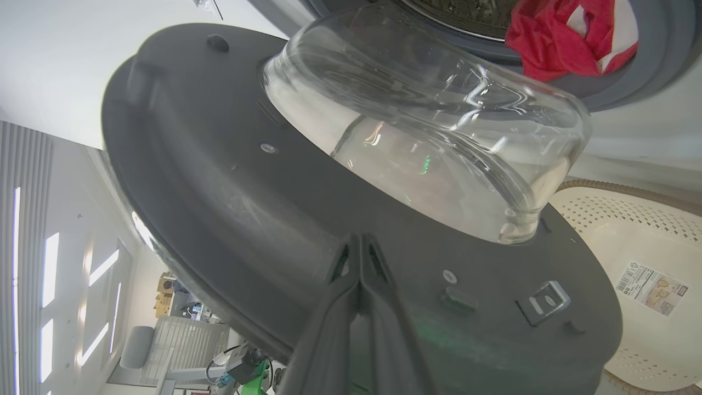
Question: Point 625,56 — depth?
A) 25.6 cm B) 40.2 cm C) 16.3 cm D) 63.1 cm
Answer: A

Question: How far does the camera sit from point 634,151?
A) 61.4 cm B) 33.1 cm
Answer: B

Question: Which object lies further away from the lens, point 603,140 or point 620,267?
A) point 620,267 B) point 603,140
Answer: A

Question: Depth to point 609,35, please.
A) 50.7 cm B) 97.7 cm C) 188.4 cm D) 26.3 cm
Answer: D

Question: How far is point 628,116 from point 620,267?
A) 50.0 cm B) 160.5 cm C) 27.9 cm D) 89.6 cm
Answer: C

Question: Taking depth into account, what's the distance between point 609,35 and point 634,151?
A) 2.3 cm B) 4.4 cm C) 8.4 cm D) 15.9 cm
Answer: D

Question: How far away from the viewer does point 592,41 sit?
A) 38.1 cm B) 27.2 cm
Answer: B

